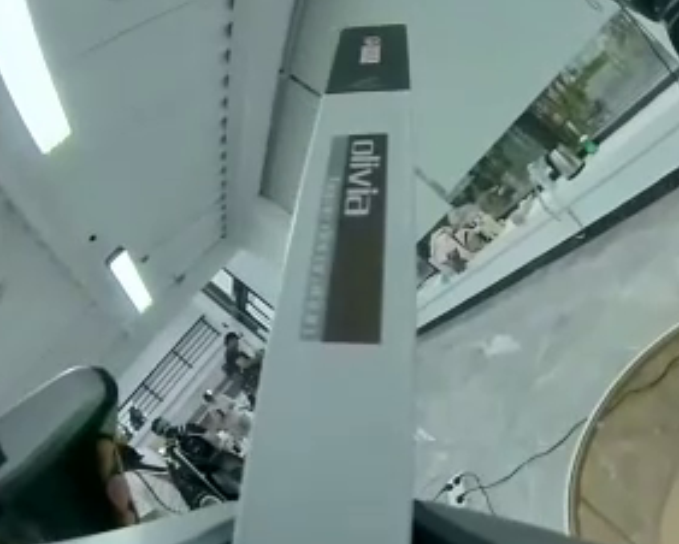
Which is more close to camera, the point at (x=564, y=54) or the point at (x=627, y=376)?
point at (x=627, y=376)

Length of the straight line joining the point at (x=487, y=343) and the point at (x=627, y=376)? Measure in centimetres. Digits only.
191

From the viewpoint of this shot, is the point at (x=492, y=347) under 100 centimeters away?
nope

